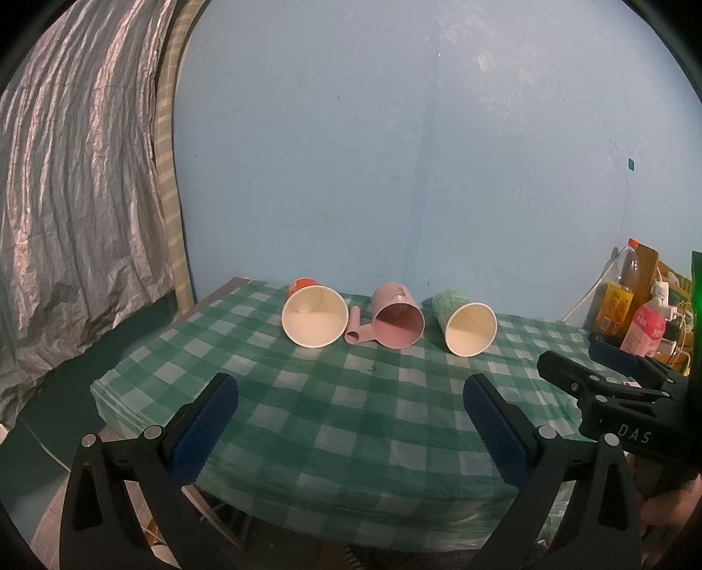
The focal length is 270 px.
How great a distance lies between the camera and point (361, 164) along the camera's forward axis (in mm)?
451

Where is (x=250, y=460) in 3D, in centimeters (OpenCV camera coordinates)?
(-8.4, 14.1, 18.9)

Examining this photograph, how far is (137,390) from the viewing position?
21.8 centimetres

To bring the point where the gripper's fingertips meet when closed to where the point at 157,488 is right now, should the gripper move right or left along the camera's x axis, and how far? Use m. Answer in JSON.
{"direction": "left", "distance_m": 0.046}

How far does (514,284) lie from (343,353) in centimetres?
40.4

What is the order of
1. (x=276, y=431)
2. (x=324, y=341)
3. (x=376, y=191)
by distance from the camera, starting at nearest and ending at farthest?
(x=276, y=431)
(x=324, y=341)
(x=376, y=191)

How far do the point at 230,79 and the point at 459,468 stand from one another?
74.1cm

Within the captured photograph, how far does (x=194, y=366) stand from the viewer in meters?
0.281

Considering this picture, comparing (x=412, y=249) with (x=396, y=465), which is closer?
(x=396, y=465)

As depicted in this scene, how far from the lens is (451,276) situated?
0.513m

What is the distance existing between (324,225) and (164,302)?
0.425 meters

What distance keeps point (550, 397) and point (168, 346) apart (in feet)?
1.765

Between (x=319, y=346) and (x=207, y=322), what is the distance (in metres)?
0.180

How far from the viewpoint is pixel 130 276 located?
0.410 m

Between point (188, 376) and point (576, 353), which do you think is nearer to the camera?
point (188, 376)

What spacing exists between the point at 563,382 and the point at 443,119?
47.2cm

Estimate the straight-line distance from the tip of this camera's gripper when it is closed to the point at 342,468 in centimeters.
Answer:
13.1

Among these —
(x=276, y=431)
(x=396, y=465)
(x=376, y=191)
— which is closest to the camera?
(x=396, y=465)

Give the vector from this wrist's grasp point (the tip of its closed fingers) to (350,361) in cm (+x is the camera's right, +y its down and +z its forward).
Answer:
(0.2, 5.0, 20.9)

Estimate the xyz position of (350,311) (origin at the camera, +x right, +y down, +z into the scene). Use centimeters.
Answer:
(0.3, 2.5, 44.7)

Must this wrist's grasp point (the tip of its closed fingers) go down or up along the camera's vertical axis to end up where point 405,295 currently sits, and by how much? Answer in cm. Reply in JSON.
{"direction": "up", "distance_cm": 3.5}

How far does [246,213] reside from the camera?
0.507 metres

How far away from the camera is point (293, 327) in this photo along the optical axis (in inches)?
13.89

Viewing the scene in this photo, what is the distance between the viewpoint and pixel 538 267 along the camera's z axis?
0.480 meters

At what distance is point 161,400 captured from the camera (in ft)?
0.722

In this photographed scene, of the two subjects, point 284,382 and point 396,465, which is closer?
point 396,465

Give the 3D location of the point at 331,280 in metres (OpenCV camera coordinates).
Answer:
(-0.037, -0.030, 0.543)
